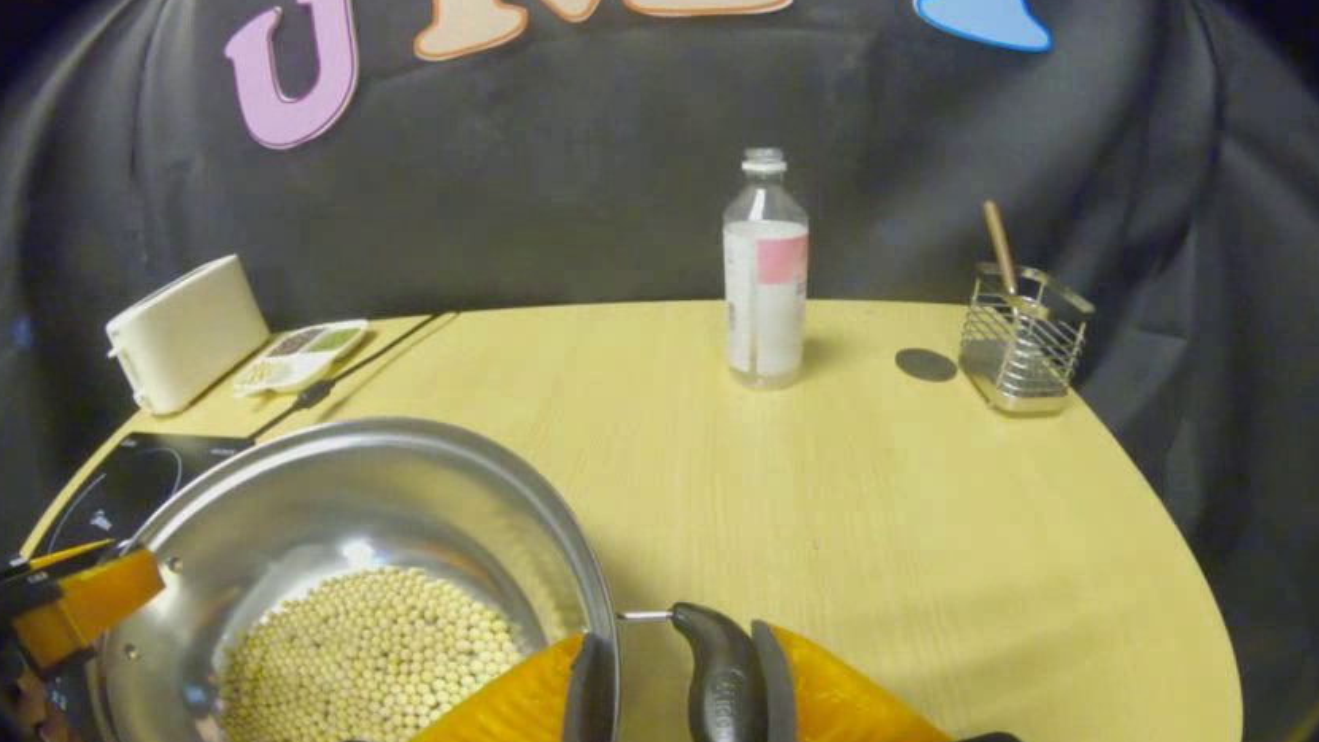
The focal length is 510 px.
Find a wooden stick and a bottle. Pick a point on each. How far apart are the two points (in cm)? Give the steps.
Wooden stick: at (994, 221), depth ≈ 33.1 cm
Bottle: at (762, 216), depth ≈ 32.3 cm
Difference across the image ≈ 20.9 cm
Depth difference = 33.1 − 32.3 = 0.8 cm
Total distance = √(difference across the image² + depth difference²) = √(20.9² + 0.8²) = 20.9 cm
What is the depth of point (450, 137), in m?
0.432
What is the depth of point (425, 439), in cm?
20.6
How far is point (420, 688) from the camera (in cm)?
17.6
